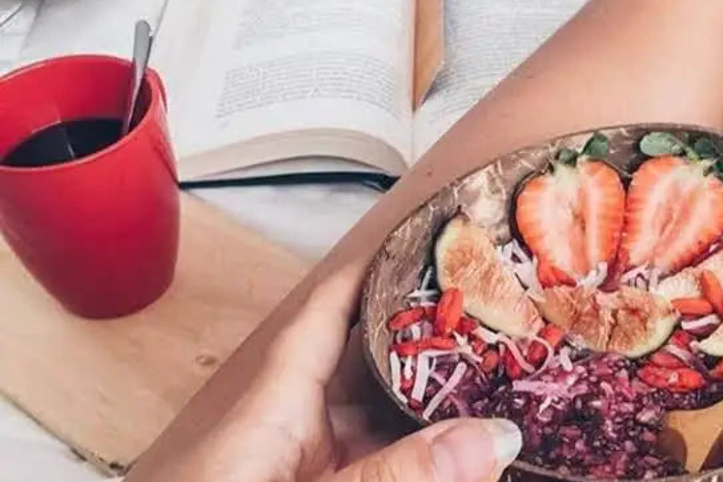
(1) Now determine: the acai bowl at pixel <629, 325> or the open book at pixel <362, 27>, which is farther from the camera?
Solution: open book
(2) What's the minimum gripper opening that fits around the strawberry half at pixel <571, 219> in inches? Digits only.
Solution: 1.2
